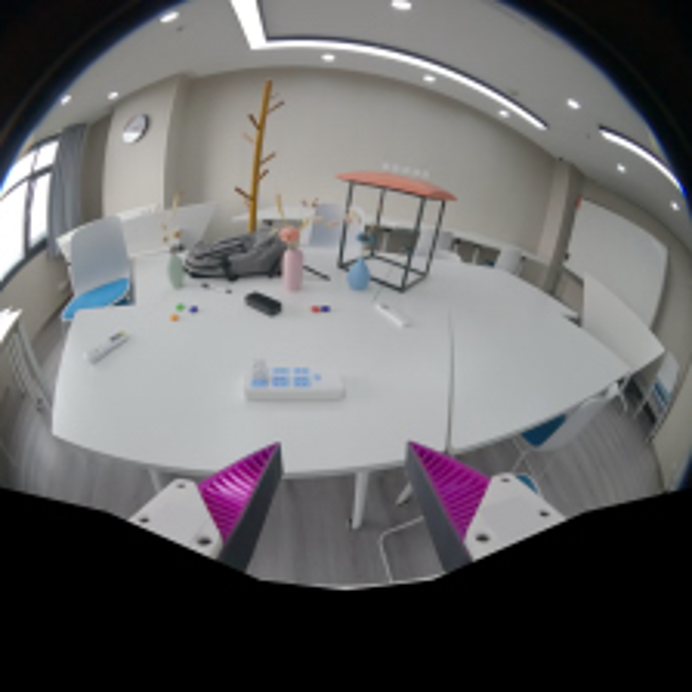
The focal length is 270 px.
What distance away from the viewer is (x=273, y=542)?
2.968ft

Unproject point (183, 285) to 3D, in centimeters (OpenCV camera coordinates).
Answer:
(-67.2, -24.5, 95.3)

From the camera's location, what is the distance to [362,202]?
2856 mm

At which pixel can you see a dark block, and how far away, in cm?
[264,304], 82.6 cm

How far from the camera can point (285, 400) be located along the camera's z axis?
560 mm

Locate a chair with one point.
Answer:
(97,261)

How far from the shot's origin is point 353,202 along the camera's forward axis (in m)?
2.838

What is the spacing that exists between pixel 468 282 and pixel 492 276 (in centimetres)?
44.3

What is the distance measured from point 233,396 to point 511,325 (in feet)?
3.661

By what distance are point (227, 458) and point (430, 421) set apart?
42.7 cm

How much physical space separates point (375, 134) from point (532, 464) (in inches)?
137.69

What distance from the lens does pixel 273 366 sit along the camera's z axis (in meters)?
0.644

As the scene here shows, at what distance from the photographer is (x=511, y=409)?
2.011ft

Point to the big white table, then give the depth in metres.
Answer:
[464, 356], 0.791 metres

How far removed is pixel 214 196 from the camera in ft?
8.126

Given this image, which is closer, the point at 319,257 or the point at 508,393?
the point at 508,393

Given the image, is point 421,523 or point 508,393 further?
point 421,523

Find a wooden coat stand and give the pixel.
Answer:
(257, 162)

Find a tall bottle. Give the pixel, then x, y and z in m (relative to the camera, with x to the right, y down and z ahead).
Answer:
(298, 264), at (-0.176, -0.295, 0.947)

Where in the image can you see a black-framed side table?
(396, 217)

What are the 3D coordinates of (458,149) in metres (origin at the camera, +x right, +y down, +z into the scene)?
(1.432, -2.490, 2.531)

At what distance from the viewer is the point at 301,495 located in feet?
3.704

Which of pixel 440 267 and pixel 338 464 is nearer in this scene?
pixel 338 464
